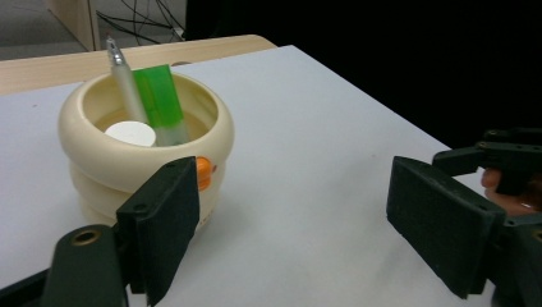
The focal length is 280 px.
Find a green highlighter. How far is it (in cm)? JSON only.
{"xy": [152, 78], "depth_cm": 18.1}
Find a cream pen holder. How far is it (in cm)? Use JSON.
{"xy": [114, 164], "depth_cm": 14.3}
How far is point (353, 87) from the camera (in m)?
0.53
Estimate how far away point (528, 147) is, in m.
0.22
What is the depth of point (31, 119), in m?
0.26
